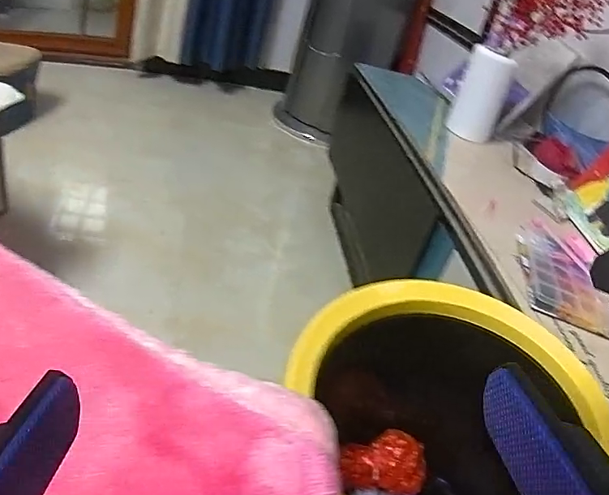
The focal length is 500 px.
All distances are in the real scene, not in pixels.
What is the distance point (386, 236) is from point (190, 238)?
20.07 inches

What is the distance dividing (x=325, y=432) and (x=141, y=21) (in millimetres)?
1984

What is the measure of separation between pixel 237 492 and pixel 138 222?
1.12 metres

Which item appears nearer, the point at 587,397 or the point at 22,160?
the point at 587,397

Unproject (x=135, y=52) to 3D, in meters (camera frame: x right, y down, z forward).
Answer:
(-0.692, -0.808, 1.869)

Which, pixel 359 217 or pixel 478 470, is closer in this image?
pixel 478 470

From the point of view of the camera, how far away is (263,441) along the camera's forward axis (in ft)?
0.69

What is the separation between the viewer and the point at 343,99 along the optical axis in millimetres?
1338

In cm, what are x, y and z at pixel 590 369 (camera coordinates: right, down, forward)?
(34.3, 14.5, 51.4)

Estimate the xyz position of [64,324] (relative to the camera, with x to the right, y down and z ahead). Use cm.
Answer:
(-12.1, 3.9, 23.0)

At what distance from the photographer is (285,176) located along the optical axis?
1602mm

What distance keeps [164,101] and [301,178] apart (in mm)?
672

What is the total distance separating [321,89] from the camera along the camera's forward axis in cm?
179.0

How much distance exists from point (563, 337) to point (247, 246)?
2.818 feet

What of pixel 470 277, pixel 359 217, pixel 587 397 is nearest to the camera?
pixel 587 397

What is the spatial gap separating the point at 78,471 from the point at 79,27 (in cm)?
242.3

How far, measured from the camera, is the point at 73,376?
0.684 ft

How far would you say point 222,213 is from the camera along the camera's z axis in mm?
1345

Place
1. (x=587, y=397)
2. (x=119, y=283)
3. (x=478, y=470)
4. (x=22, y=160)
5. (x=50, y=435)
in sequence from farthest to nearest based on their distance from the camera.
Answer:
(x=22, y=160) → (x=119, y=283) → (x=478, y=470) → (x=587, y=397) → (x=50, y=435)

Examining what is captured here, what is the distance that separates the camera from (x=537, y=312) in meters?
0.58

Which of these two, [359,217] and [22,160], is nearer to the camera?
[359,217]

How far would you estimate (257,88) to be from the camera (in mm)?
2155

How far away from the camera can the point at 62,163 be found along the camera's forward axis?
52.46 inches
